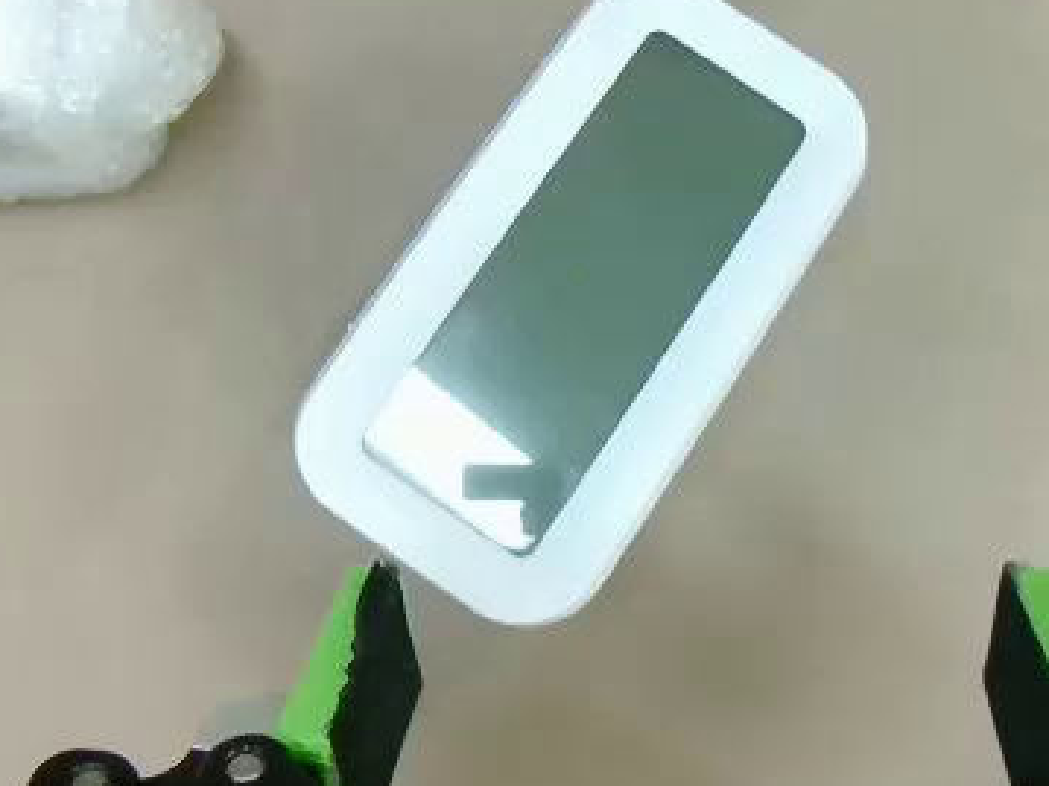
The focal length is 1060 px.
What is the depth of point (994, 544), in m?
0.255
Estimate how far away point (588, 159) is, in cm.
21.4
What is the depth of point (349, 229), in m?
0.253
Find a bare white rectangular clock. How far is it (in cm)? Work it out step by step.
Position in the image: (515, 395)
Opposite edges: (445, 202), (727, 390)
Span in the image = √((727 − 445)² + (390 − 202)²) = 339 px
True span ≈ 6.8 cm
Distance = focal length × true span / span in the image = 1060 × 6.8 / 339 = 21.3 cm
